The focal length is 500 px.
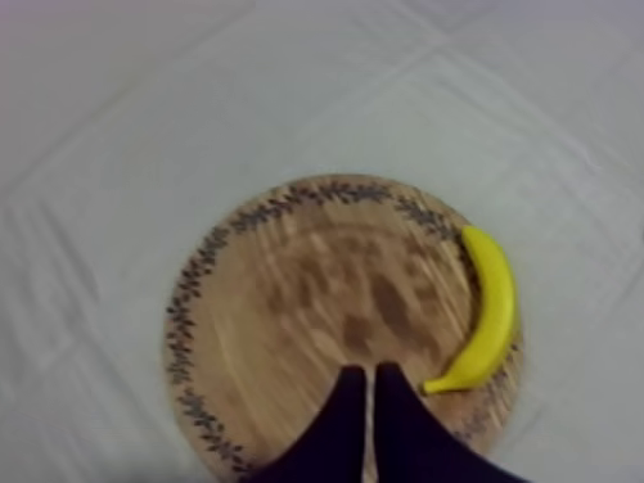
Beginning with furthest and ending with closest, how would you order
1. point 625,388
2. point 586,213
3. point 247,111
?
1. point 247,111
2. point 586,213
3. point 625,388

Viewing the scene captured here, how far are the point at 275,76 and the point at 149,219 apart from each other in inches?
8.66

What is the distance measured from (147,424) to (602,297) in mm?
452

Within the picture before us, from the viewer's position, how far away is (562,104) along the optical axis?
0.516 m

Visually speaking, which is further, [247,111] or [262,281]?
[247,111]

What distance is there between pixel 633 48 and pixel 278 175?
19.83 inches

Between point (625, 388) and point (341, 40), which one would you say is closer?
point (625, 388)

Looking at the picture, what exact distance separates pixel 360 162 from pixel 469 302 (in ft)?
0.601

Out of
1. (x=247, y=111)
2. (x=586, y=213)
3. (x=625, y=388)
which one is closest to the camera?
(x=625, y=388)

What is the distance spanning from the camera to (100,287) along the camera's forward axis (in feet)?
1.568

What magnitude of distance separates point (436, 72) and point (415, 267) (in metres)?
0.248

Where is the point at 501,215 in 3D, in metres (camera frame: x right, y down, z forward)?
(0.179, -0.027, 0.474)

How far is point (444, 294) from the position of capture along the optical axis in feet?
1.457

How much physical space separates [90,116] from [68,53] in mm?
130

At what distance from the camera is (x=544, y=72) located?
0.535m

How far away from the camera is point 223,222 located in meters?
0.491

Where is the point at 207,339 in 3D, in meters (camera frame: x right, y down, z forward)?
(-0.106, 0.090, 0.443)

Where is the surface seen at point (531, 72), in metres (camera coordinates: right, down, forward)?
(0.251, -0.206, 0.539)

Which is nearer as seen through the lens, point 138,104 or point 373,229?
point 373,229

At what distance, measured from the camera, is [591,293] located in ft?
1.415

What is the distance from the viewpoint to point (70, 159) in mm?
538

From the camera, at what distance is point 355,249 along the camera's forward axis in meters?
0.469

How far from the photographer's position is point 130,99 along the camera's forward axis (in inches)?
22.02
